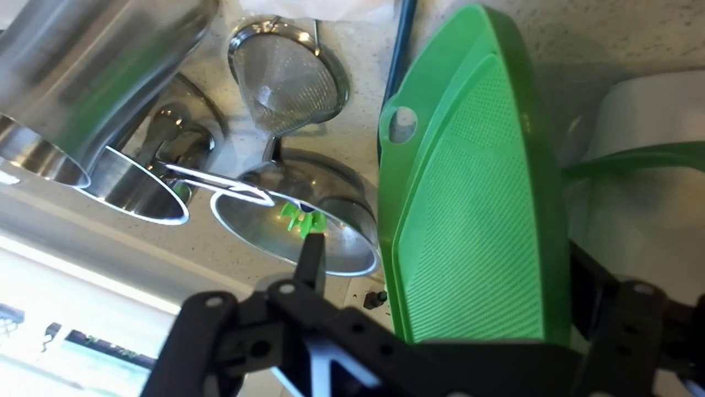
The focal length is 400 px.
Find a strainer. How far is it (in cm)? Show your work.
Location: (287, 72)
Opposite edges: (240, 92), (332, 53)
Size in pixels = sqrt((332 - 240)^2 + (92 - 53)^2) = 100 px
Real size: about 7.3 cm
Depth = focal length * real size / size in pixels = 400 * 7.3 / 100 = 29.2 cm
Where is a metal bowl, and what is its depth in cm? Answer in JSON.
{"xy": [302, 178], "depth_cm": 40.0}
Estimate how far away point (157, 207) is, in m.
0.410
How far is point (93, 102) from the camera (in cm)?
21.1
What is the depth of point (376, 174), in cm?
41.0
